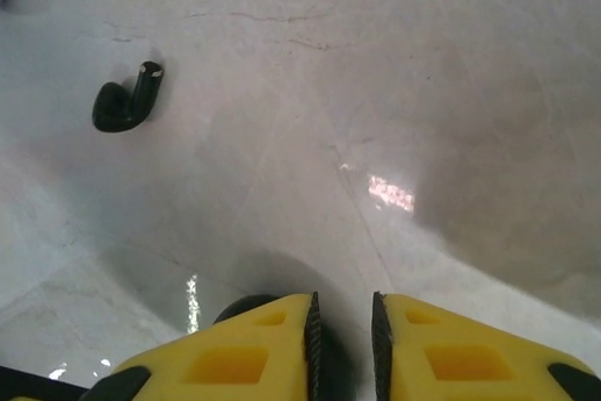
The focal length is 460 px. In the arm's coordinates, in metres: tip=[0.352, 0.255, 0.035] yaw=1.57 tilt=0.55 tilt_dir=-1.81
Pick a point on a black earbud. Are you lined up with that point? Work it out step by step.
Black earbud: pixel (127, 101)
Spot straight below the gripper: (393, 262)
Gap right in the picture ≈ -0.091 m
Gap up in the picture ≈ 0.031 m
Picture right, in the arm's axes = (cos(yaw), sin(yaw)) = (cos(1.57), sin(1.57)) = (0.001, 1.000)
Picture up, in the arm's axes = (-sin(yaw), cos(yaw)) = (-1.000, 0.001)
Move = gap right × picture right + gap up × picture up = -0.091 × (0.001, 1.000) + 0.031 × (-1.000, 0.001) = (-0.031, -0.091) m
Goal = tip + move = (0.352, 0.255) + (-0.031, -0.091) = (0.321, 0.164) m
Length of the move = √((-0.031)² + (-0.091)²) = 0.096 m
Lined up (within 0.02 m)? 0.096 ≥ 0.02, so no
